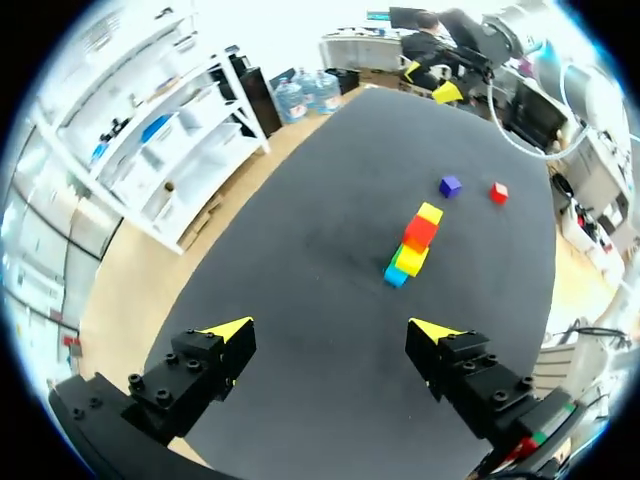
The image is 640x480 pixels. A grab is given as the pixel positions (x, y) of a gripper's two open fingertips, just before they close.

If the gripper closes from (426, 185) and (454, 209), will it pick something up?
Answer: No

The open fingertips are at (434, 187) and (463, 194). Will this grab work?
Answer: Yes

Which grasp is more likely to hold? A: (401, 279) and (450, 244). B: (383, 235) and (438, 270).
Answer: B

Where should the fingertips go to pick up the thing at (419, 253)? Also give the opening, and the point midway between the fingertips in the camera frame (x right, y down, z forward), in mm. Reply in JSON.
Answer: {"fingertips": [[394, 237], [432, 257]], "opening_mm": 54, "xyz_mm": [101, 4, 239]}

